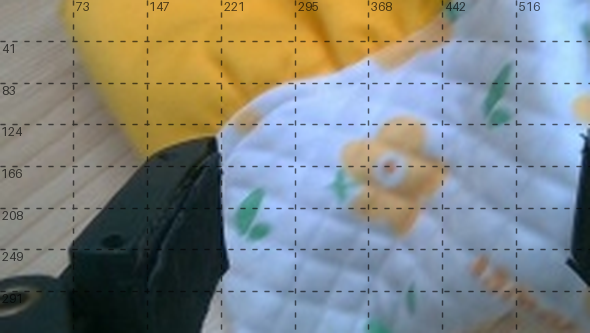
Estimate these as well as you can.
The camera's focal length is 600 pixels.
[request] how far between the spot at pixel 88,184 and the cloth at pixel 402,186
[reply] 10 centimeters
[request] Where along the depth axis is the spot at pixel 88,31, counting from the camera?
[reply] 18 centimeters
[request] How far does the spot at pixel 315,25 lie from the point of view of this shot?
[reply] 17 centimeters
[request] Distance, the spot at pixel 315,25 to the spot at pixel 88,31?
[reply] 7 centimeters
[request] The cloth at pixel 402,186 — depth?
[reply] 15 centimeters
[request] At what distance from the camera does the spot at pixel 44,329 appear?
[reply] 6 centimeters
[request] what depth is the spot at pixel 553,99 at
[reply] 12 centimeters
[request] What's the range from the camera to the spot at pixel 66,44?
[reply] 21 centimeters
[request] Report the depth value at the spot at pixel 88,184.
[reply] 19 centimeters
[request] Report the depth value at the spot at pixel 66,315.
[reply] 7 centimeters
